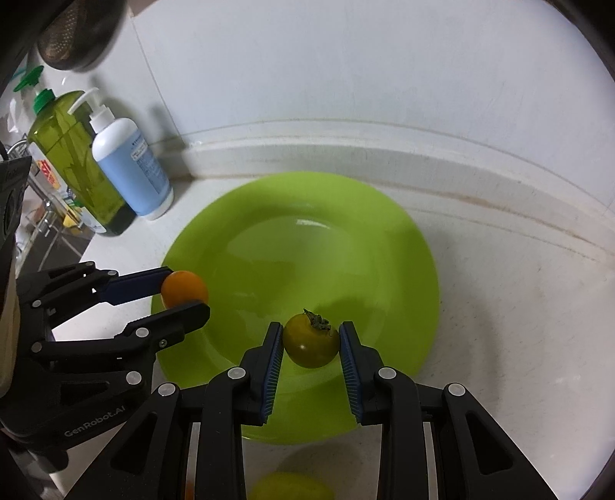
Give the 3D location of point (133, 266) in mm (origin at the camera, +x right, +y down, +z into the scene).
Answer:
(-200, 3, 214)

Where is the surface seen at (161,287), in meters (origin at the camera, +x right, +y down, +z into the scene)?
(-0.105, 0.016, 0.143)

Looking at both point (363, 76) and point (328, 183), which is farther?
point (328, 183)

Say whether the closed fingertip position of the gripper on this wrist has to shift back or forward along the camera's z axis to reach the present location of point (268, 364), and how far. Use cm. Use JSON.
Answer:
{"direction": "back", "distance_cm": 4.6}

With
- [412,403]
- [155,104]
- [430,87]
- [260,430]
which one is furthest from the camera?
[155,104]

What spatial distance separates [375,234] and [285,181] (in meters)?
0.099

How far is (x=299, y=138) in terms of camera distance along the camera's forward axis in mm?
210

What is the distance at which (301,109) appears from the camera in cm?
18.7

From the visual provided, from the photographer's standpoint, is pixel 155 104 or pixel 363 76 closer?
pixel 363 76

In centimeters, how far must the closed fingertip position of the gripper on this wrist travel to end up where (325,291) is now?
4.4

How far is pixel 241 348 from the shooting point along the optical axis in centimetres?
15.3

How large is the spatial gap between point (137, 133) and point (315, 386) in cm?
28.7

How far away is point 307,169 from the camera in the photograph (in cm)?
23.3

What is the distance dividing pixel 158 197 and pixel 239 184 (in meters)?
0.100

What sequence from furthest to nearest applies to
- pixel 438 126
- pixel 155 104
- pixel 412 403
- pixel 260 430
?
1. pixel 155 104
2. pixel 438 126
3. pixel 260 430
4. pixel 412 403

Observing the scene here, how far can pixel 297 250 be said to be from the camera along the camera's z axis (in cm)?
18.9

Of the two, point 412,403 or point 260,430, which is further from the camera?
point 260,430

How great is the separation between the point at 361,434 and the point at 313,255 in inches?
5.30

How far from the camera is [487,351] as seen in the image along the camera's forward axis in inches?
5.11

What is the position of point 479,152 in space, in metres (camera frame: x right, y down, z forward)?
(0.161, -0.107, 0.164)

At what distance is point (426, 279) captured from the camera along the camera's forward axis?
0.481 ft

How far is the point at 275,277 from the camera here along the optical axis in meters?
0.180

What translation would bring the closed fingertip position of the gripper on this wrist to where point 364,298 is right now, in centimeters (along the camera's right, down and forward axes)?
(3.6, -1.3, 3.1)

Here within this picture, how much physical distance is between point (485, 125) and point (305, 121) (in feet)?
0.564

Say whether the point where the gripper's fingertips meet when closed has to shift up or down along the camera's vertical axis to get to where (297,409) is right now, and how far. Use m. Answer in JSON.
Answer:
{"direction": "down", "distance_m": 0.048}

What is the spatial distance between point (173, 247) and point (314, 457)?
20.3 centimetres

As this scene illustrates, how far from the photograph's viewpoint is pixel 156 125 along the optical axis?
22.0 cm
